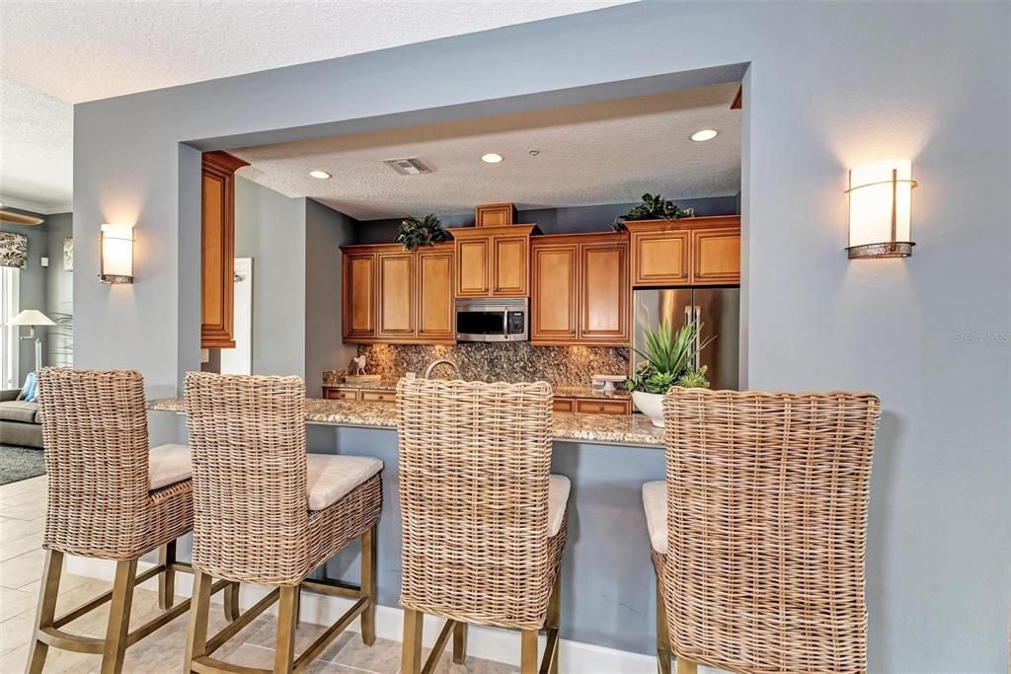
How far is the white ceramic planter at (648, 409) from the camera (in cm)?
167.0
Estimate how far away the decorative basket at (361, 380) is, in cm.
479.3
